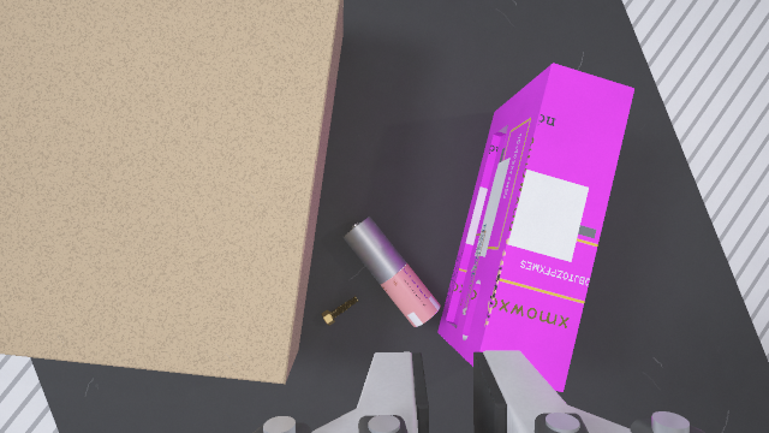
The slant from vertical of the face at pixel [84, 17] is 90°.
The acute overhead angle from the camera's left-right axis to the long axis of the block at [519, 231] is 75°.
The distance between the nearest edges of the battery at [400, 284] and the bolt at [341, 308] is 0.7 inches.
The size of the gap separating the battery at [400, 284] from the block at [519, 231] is 0.2 inches.
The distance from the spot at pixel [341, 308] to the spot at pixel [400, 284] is 1.6 inches.
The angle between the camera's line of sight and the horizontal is 84°.
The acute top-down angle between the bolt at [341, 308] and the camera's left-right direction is 33°.
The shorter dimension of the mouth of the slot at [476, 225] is 1.0 inches.
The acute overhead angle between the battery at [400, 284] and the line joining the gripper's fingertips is 53°.
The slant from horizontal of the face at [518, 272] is 0°.
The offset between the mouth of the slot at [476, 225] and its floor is 0.2 inches.
